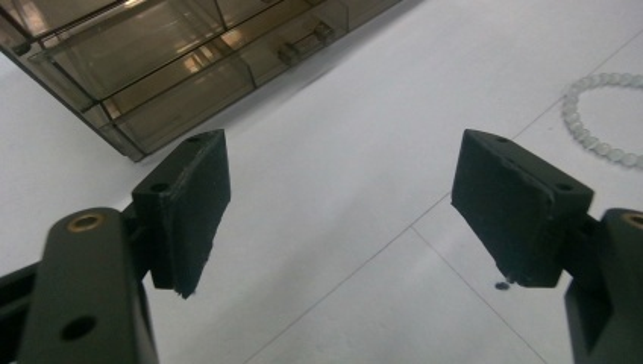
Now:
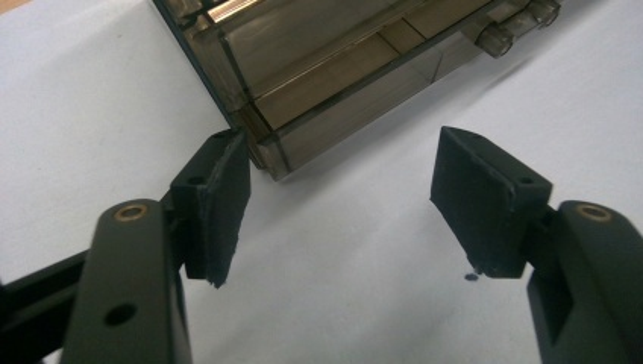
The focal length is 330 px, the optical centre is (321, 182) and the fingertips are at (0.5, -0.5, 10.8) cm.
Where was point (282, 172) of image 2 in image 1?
[136, 154]
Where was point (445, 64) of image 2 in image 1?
[261, 73]
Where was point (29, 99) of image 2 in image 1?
out of view
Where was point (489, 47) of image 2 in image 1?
[285, 60]
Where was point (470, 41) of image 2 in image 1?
[275, 56]
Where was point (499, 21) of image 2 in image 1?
[292, 43]
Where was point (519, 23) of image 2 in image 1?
[307, 42]
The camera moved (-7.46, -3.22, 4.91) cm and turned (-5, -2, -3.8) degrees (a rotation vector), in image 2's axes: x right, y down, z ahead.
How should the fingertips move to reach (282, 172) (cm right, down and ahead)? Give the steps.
Same point in image 1: (136, 154)
Lens distortion: small
Without the rotation = (136, 154) rotated by (5, 2, 3.8) degrees = (152, 114)
Shift in x = 152 - 282 = -130 px
Pixels from centre = 152 - 321 = -169 px
Depth = (focal length · move right - pixels from centre · move ahead) / shift = (330 · (-7.46) - (-169) · 4.91) / (-130) = (-2461.8 - (-829.79)) / (-130) = -1632.01 / (-130) = 12.6 cm
Right of the camera = (x - centre x) · depth / focal length = (282 - 321) · 12.6 / 330 = -1.5 cm
Down from the camera = (y - centre y) · depth / focal length = (172 - 182) · 12.6 / 330 = -0.4 cm
Offset = (right, down, depth) - fingertips = (-1.5, -0.4, 12.6) - (0.5, -0.5, 10.8) = (-2.0, 0.1, 1.8) cm
Between the fingers? no
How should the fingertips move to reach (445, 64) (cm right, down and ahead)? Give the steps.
Same point in image 1: (261, 73)
Lens distortion: small
Without the rotation = (261, 73) rotated by (5, 2, 3.8) degrees = (280, 37)
Shift in x = 280 - 445 = -165 px
Pixels from centre = 280 - 321 = -41 px
Depth = (focal length · move right - pixels from centre · move ahead) / shift = (330 · (-7.46) - (-41) · 4.91) / (-165) = (-2461.8 - (-201.31)) / (-165) = -2260.49 / (-165) = 13.7 cm
Right of the camera = (x - centre x) · depth / focal length = (445 - 321) · 13.7 / 330 = 5.1 cm
Down from the camera = (y - centre y) · depth / focal length = (64 - 182) · 13.7 / 330 = -4.9 cm
Offset = (right, down, depth) - fingertips = (5.1, -4.9, 13.7) - (0.5, -0.5, 10.8) = (4.6, -4.4, 2.9) cm
Between the fingers? no
